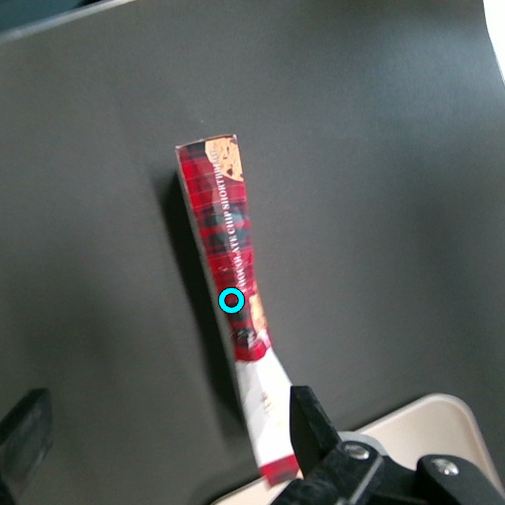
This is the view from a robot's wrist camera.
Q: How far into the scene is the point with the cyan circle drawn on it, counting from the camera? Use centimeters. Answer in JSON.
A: {"value_cm": 26.8}
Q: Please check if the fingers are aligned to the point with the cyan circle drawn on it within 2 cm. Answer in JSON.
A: {"value": false}
